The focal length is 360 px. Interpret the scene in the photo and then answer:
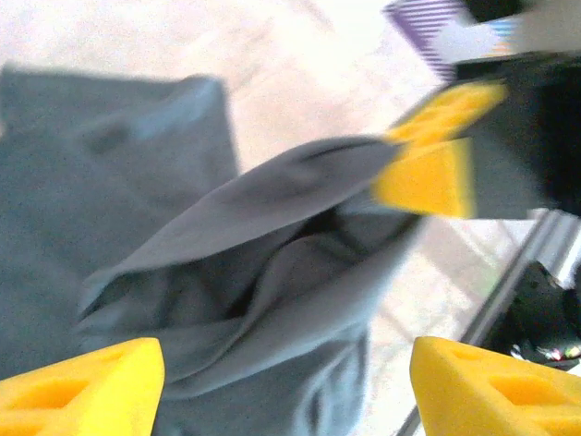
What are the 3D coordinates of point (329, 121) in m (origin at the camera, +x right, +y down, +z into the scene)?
(0.048, -0.119, 0.449)

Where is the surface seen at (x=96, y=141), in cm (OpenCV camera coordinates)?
(-16.7, -6.5, 30.7)

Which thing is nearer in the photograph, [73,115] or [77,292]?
[77,292]

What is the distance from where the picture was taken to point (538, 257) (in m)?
0.513

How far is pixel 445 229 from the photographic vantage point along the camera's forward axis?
17.95 inches

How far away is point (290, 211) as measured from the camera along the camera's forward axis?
161 mm

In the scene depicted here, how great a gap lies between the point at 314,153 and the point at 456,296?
13.04 inches

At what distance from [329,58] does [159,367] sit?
19.45 inches

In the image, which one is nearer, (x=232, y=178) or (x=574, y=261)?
(x=232, y=178)

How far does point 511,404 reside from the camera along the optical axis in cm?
6.1

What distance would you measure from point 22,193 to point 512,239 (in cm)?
56.3

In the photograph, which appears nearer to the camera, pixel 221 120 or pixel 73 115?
pixel 73 115

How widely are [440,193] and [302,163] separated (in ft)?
0.197

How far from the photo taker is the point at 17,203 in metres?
0.256

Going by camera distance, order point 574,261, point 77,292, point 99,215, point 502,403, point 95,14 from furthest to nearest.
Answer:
point 574,261 > point 95,14 > point 99,215 > point 77,292 > point 502,403

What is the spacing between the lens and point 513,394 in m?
0.072

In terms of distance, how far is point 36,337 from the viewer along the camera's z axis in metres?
0.226

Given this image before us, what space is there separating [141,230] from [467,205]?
233mm

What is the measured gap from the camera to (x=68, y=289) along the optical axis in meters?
0.245

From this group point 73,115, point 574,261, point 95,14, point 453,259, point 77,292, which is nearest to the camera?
point 77,292

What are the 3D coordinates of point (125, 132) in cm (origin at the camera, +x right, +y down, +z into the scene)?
(-14.8, -7.7, 32.1)

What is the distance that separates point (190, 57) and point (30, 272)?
27.5 cm

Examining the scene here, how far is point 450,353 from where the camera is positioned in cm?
7.9
